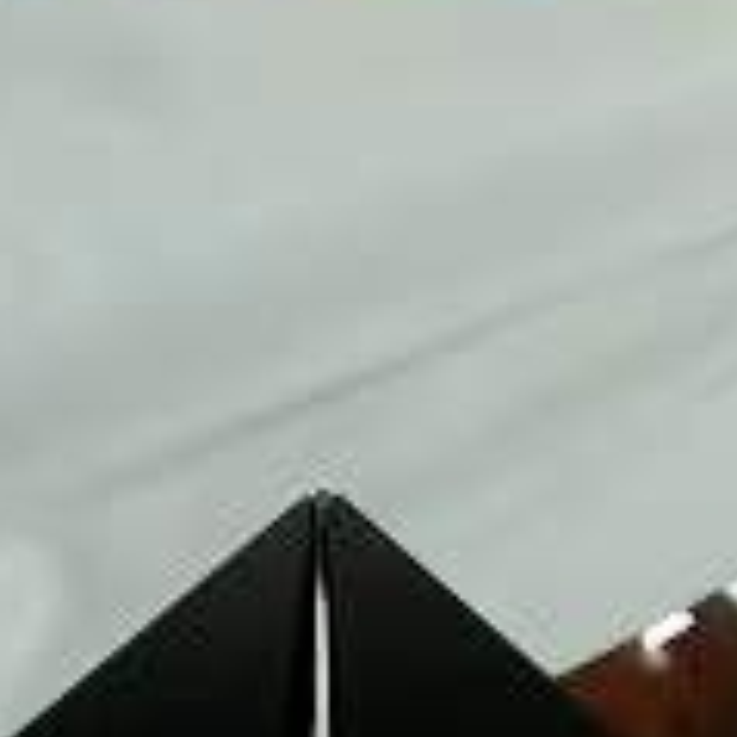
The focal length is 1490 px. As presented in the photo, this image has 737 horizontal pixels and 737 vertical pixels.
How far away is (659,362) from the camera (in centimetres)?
38.8

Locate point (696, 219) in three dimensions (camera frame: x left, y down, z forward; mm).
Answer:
(-84, -38, 382)

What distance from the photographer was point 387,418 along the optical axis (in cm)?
32.7

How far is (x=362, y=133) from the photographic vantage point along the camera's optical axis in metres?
0.300

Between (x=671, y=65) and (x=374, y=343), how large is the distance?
0.109 m

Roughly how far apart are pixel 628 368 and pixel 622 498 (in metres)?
0.036

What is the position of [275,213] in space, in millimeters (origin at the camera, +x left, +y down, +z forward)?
(18, -30, 289)

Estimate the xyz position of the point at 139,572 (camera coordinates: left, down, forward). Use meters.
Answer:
(0.045, 0.040, 0.289)

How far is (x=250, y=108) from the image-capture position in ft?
0.923

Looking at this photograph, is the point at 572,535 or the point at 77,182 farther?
the point at 572,535

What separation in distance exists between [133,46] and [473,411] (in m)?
0.126

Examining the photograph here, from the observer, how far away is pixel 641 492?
0.397 metres

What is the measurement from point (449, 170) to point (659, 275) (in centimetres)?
8.5

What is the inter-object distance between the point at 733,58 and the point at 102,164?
186 mm

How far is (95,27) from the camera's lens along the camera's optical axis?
258mm

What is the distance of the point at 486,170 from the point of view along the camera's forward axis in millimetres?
326

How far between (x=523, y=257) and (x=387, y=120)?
0.054 metres

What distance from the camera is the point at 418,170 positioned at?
313 mm

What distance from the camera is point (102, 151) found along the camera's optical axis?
10.30 inches

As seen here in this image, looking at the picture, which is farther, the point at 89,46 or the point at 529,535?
the point at 529,535
